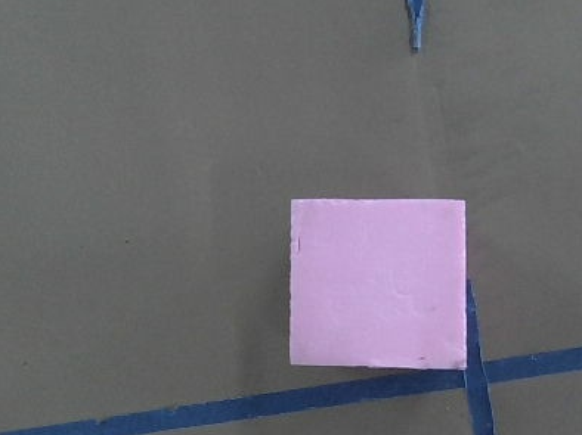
Width of the pink block seen at (377, 264) please. Measure in meters. Round it. Leave out the unit.
Answer:
0.06
